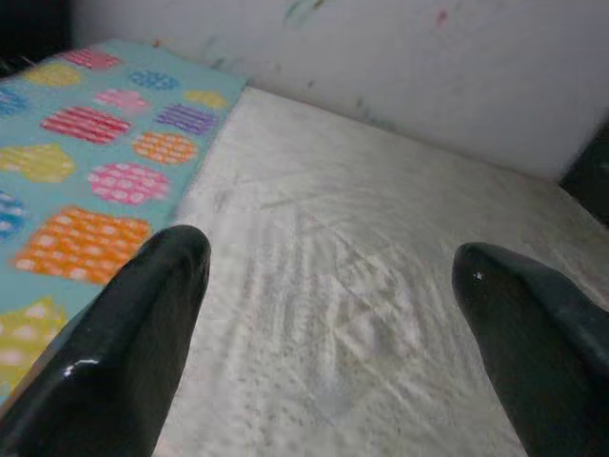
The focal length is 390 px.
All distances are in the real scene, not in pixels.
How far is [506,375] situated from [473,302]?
0.02m

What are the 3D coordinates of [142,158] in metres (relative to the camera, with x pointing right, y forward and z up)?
(-0.314, 0.734, 0.133)

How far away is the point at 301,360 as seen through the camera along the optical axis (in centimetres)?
48.8

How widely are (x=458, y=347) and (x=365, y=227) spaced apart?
11.68 inches

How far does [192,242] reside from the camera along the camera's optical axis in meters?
0.09

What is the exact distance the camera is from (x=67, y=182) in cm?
61.7

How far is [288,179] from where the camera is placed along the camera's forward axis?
33.56 inches

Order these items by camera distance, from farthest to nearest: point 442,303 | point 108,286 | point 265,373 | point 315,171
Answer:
point 315,171 > point 442,303 > point 265,373 > point 108,286

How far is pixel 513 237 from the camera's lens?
98.7 centimetres

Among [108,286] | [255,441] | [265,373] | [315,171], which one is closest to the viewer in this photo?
[108,286]

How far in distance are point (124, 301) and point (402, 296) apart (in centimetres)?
62.8

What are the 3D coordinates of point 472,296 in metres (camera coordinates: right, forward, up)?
(0.040, 0.093, -0.016)

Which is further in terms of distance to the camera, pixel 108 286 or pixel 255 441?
pixel 255 441

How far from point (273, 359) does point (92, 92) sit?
0.76 meters

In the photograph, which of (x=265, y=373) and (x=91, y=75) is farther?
(x=91, y=75)

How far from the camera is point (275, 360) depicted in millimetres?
477

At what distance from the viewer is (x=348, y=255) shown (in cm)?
69.8

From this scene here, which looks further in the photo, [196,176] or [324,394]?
[196,176]

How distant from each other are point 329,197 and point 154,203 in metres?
0.37

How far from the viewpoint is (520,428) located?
75 millimetres

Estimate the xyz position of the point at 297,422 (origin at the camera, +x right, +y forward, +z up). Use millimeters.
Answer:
(-11, 422, -212)

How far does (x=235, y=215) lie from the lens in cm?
68.5

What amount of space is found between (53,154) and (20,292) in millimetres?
316
